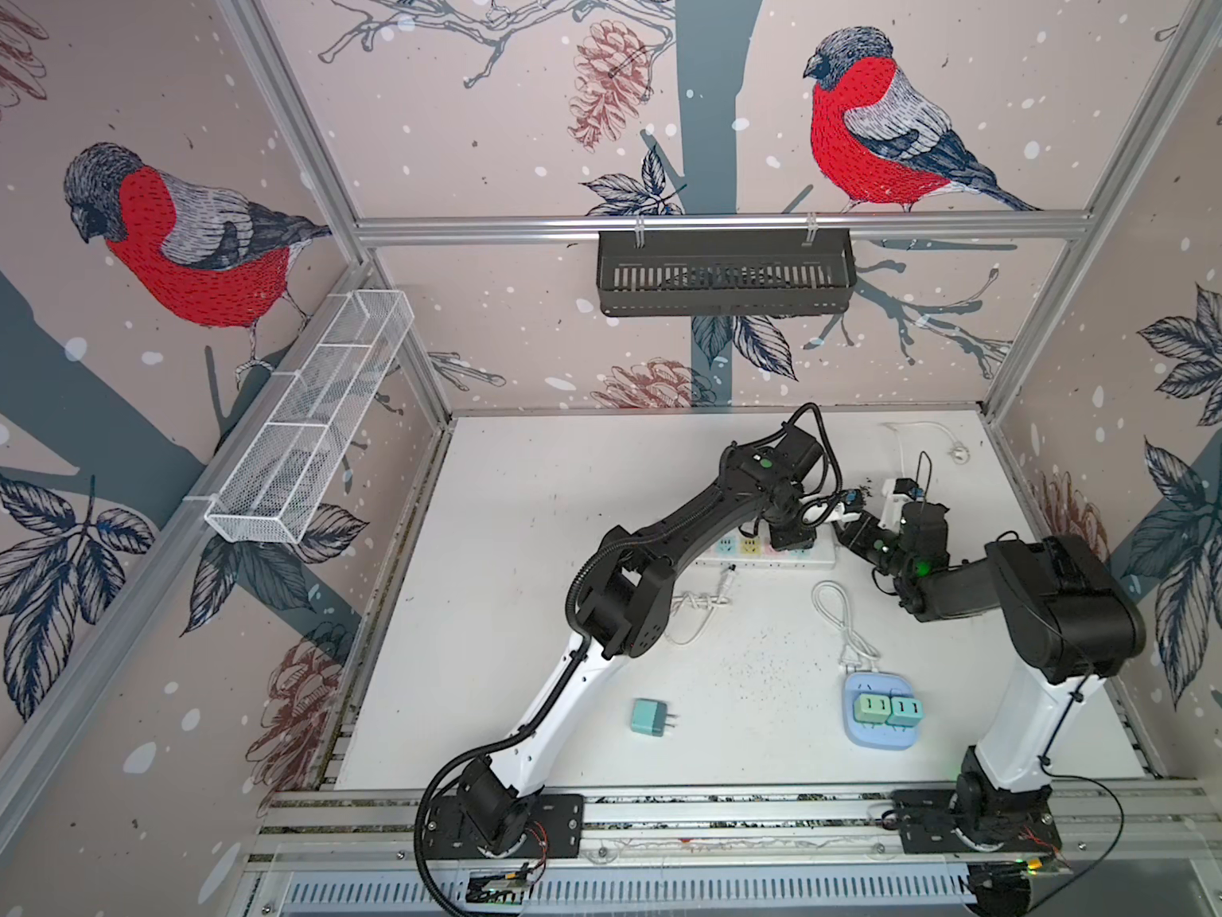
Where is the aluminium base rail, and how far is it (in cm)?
(849, 827), 75.8 cm
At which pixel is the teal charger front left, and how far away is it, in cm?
(648, 717), 81.8 cm
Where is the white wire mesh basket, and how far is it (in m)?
(272, 498), 0.709 m
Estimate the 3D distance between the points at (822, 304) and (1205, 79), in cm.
55.5
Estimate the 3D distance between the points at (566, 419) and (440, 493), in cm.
29.6
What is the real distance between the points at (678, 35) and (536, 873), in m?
1.102
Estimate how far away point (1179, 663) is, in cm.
79.5
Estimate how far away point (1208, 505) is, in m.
0.730
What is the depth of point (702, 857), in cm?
73.0
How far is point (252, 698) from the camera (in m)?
0.768
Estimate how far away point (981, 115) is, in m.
0.849
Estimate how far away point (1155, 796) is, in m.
0.780
